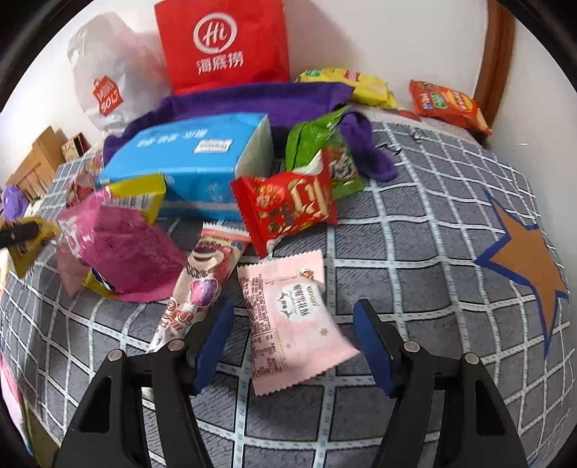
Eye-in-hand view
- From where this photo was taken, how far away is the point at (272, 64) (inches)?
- 11.2 in
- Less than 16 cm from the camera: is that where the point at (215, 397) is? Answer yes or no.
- yes
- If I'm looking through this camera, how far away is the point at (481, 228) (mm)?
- 153 mm
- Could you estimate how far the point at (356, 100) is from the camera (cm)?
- 32.2 cm
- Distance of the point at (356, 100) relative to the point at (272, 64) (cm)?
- 16.1 cm
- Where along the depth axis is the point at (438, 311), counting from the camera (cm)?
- 11.5 cm
